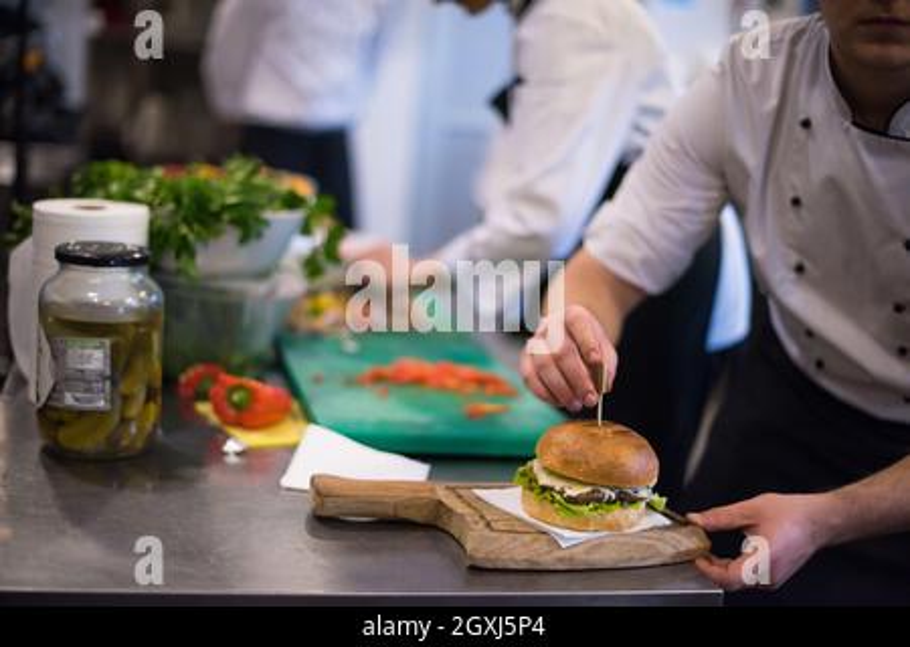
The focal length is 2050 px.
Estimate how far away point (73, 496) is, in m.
1.690
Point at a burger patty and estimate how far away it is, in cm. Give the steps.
Position in the image: (589, 490)
Endpoints: (536, 480), (648, 500)
Size in the image = sqrt((648 - 536)^2 + (500 - 480)^2) = 114 px
Physical size ≈ 9.0 cm
Distance from the camera = focal length * physical size / size in the image = 2050 * 9.0 / 114 = 161.8 cm
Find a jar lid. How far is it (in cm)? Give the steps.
Position in the image: (102, 255)
Endpoints: (55, 253), (148, 257)
Size in the image = sqrt((148 - 55)^2 + (257 - 253)^2) = 93 px
Physical size ≈ 7.9 cm
Distance from the camera = focal length * physical size / size in the image = 2050 * 7.9 / 93 = 174.1 cm
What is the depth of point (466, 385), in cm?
209.8
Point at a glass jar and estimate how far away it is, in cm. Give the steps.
Position in the image: (100, 352)
Endpoints: (98, 457), (102, 243)
Size in the image = sqrt((102 - 98)^2 + (457 - 243)^2) = 214 px
Physical size ≈ 18.2 cm
Distance from the camera = focal length * physical size / size in the image = 2050 * 18.2 / 214 = 174.3 cm
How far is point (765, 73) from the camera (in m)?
1.887
